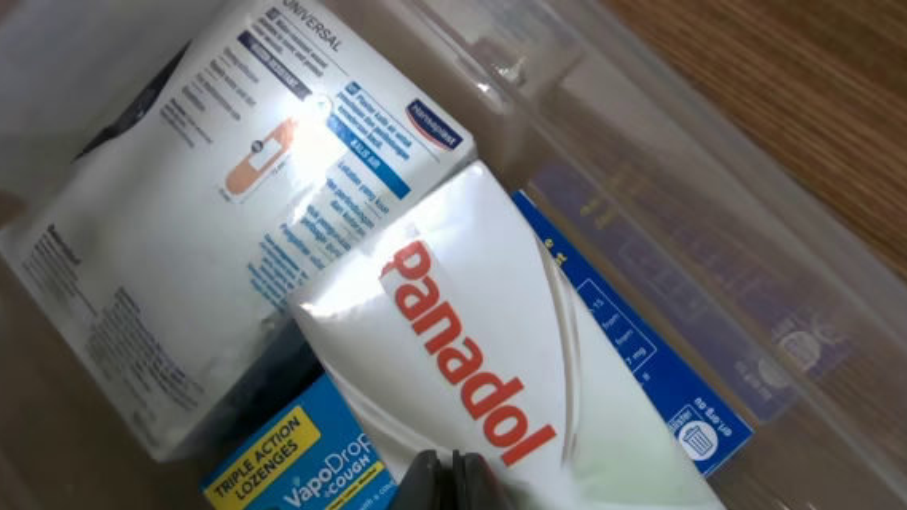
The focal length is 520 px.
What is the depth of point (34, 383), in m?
0.173
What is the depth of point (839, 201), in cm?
15.4
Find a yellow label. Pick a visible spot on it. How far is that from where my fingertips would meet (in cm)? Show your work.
Where the fingertips would meet: at (459, 474), depth: about 9.5 cm
Yellow label: at (286, 440), depth: about 12.6 cm
Ahead = object depth - fingertip depth = 12.6 - 9.5 = 3.1 cm
Right of the fingertips: about -4.2 cm
Down from the fingertips: about 0.3 cm
Straight-line distance = sqrt(ahead^2 + right^2 + down^2) = sqrt(3.1^2 + (-4.2)^2 + 0.3^2) = 5.2 cm
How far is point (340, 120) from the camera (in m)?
0.123
